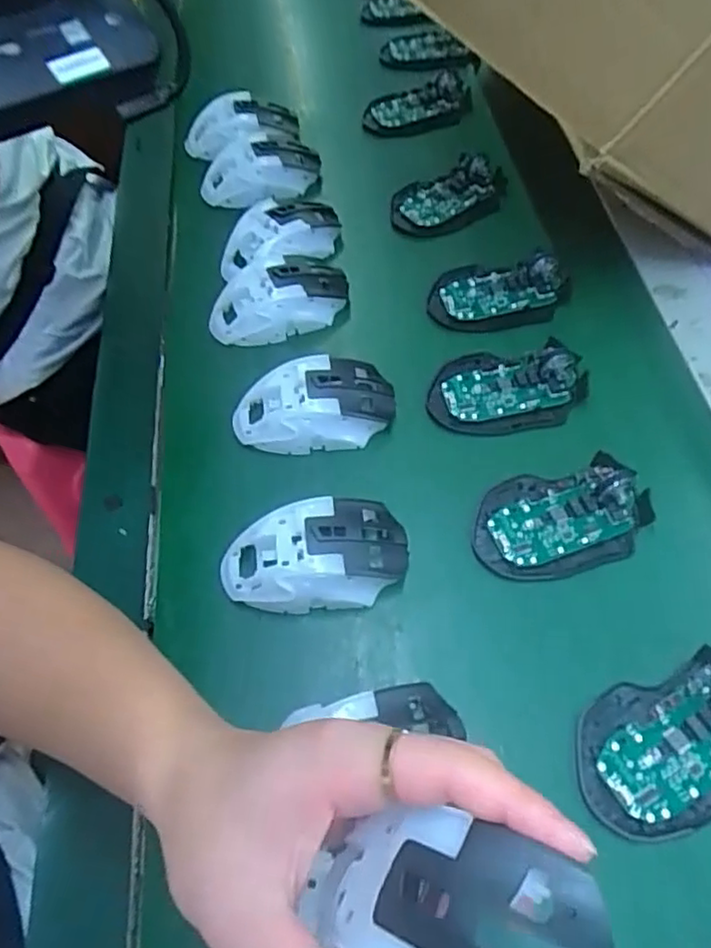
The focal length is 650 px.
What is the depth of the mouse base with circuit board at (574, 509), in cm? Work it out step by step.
Opposite edges: (472, 548), (649, 494)
True size ≈ 12.2 cm
Size in pixels = √((649 - 472)² + (548 - 494)²) = 185 px
Distance from the camera = focal length × true size / size in pixels = 650 × 12.2 / 185 = 42.9 cm
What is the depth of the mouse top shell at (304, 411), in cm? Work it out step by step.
Opposite edges: (231, 419), (396, 402)
True size ≈ 12.2 cm
Size in pixels = √((396 - 231)² + (419 - 402)²) = 166 px
Distance from the camera = focal length × true size / size in pixels = 650 × 12.2 / 166 = 47.8 cm
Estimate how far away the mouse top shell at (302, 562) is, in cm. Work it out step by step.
Opposite edges: (220, 565), (408, 547)
True size ≈ 12.0 cm
Size in pixels = √((408 - 220)² + (565 - 547)²) = 189 px
Distance from the camera = focal length × true size / size in pixels = 650 × 12.0 / 189 = 41.3 cm
